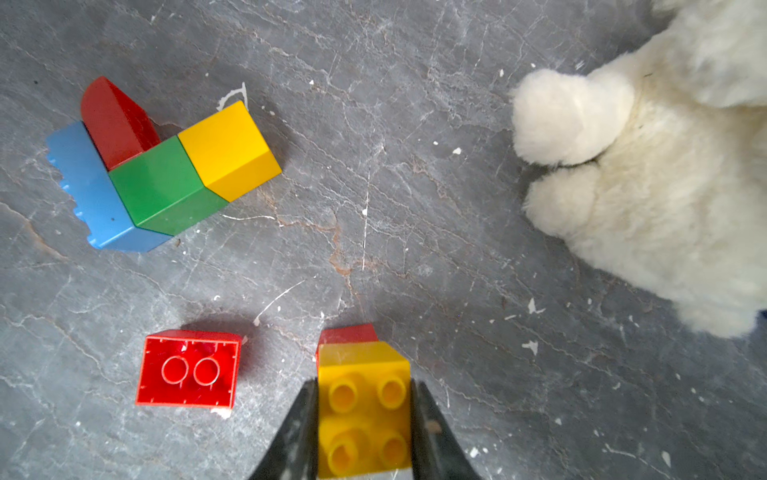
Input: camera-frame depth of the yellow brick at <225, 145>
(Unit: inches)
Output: Roughly 5.7 inches from the viewpoint.
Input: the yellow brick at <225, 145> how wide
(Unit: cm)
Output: 3.8 centimetres or so.
